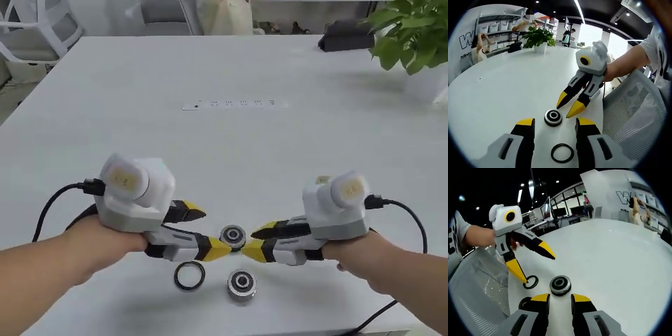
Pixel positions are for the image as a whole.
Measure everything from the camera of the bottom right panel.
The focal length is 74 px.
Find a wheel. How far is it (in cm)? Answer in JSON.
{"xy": [560, 285], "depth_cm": 12.9}
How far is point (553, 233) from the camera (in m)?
0.565
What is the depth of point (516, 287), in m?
0.170
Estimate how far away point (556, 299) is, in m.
0.126
